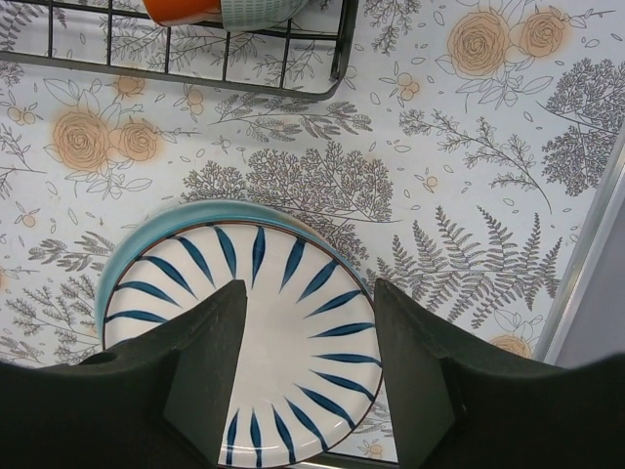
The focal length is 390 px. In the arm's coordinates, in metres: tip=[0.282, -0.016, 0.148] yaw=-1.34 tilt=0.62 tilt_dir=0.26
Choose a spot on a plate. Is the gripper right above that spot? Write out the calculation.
Plate: pixel (309, 370)
Spot straight below the gripper: (315, 217)
Gap right in the image ~ -0.005 m
Gap up in the image ~ -0.112 m
Image right, in the arm's axes = (cos(yaw), sin(yaw)) = (cos(-1.34), sin(-1.34)) = (0.229, -0.973)
Image up, in the arm's axes = (-sin(yaw), cos(yaw)) = (0.973, 0.229)
Move = gap right * image right + gap up * image up = -0.005 * (0.229, -0.973) + (-0.112) * (0.973, 0.229) = (-0.110, -0.021) m
Target = tip + move = (0.282, -0.016) + (-0.110, -0.021) = (0.172, -0.037) m
Distance to move = sqrt((-0.110)**2 + (-0.021)**2) = 0.112 m
Lined up (within 0.02 m)? 0.112 >= 0.02, so no
